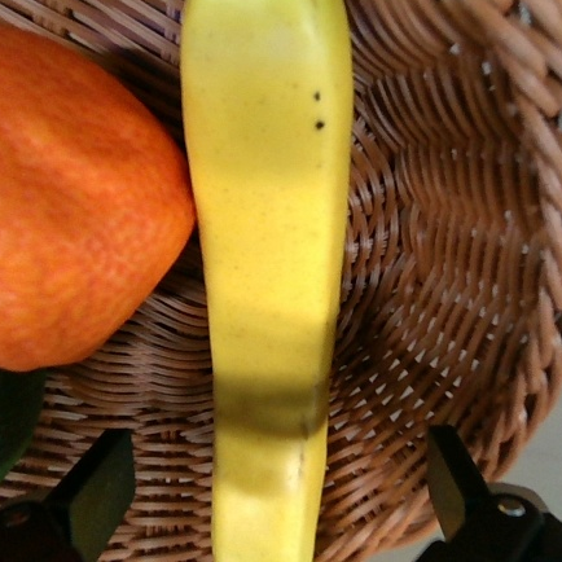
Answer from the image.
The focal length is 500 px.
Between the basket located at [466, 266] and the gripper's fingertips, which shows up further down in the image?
the gripper's fingertips
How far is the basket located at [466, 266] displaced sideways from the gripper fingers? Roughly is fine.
0.05 m right
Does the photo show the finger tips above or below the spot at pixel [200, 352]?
below
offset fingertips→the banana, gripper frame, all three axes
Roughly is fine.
0.00 m left, 0.07 m up, 0.04 m back
